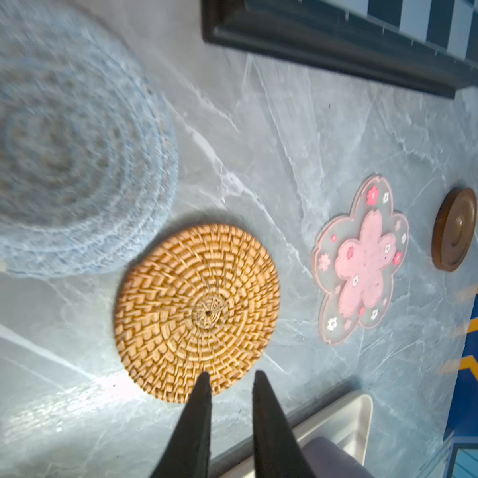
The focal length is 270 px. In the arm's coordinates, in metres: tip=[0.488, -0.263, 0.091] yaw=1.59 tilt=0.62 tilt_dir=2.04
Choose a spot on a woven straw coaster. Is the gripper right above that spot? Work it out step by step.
Woven straw coaster: pixel (198, 301)
Spot straight below the gripper: (162, 307)
Error right in the image ≈ 0.022 m
Error up in the image ≈ -0.002 m
Image right, in the arm's axes = (cos(yaw), sin(yaw)) = (cos(1.59), sin(1.59)) = (-0.019, 1.000)
Image up, in the arm's axes = (-sin(yaw), cos(yaw)) = (-1.000, -0.019)
Move = error right × image right + error up × image up = 0.022 × (-0.019, 1.000) + (-0.002) × (-1.000, -0.019) = (0.002, 0.022) m
New position = tip + move = (0.488, -0.263) + (0.002, 0.022) = (0.490, -0.241) m
Distance to move = √(0.002² + 0.022²) = 0.022 m
Lined up (within 0.02 m)? 0.022 ≥ 0.02, so no
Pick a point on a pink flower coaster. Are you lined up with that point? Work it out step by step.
Pink flower coaster: pixel (360, 249)
Spot straight below the gripper: (162, 307)
Error right in the image ≈ 0.192 m
Error up in the image ≈ 0.003 m
Image right, in the arm's axes = (cos(yaw), sin(yaw)) = (cos(1.59), sin(1.59)) = (-0.019, 1.000)
Image up, in the arm's axes = (-sin(yaw), cos(yaw)) = (-1.000, -0.019)
Move = error right × image right + error up × image up = 0.192 × (-0.019, 1.000) + 0.003 × (-1.000, -0.019) = (-0.007, 0.192) m
New position = tip + move = (0.488, -0.263) + (-0.007, 0.192) = (0.481, -0.071) m
Distance to move = √((-0.007)² + 0.192²) = 0.192 m
Lined up (within 0.02 m)? 0.192 ≥ 0.02, so no
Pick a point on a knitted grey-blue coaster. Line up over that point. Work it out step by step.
Knitted grey-blue coaster: pixel (20, 138)
Spot straight below the gripper: (162, 307)
Error right in the image ≈ -0.054 m
Error up in the image ≈ 0.082 m
Image right, in the arm's axes = (cos(yaw), sin(yaw)) = (cos(1.59), sin(1.59)) = (-0.019, 1.000)
Image up, in the arm's axes = (-sin(yaw), cos(yaw)) = (-1.000, -0.019)
Move = error right × image right + error up × image up = -0.054 × (-0.019, 1.000) + 0.082 × (-1.000, -0.019) = (-0.081, -0.056) m
New position = tip + move = (0.488, -0.263) + (-0.081, -0.056) = (0.407, -0.319) m
Distance to move = √((-0.081)² + (-0.056)²) = 0.098 m
Already lined up (within 0.02 m)? 0.098 ≥ 0.02, so no
